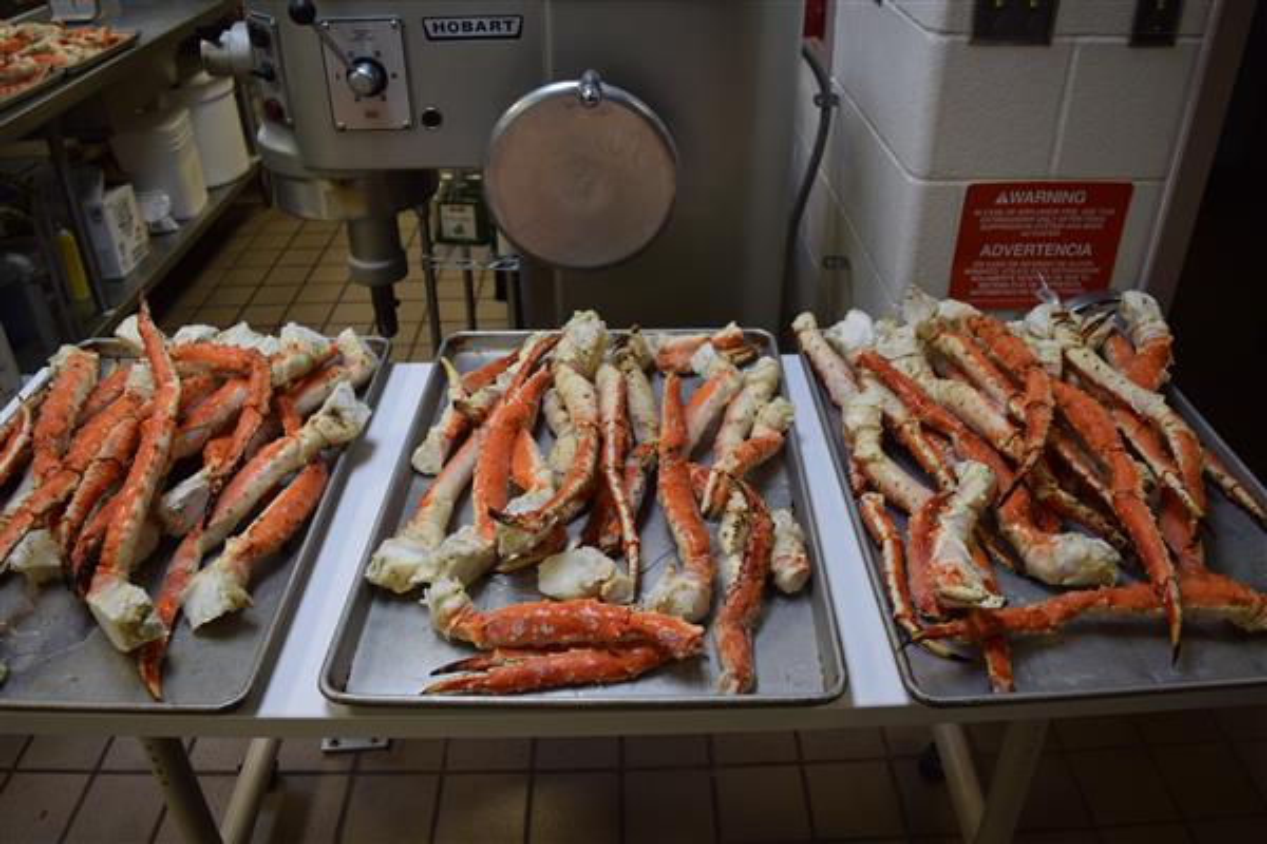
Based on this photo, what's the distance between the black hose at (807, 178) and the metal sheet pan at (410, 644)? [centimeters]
97
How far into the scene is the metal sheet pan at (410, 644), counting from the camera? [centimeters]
149
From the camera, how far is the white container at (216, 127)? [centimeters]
372
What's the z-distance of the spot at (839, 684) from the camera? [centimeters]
143
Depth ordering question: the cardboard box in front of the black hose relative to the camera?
No
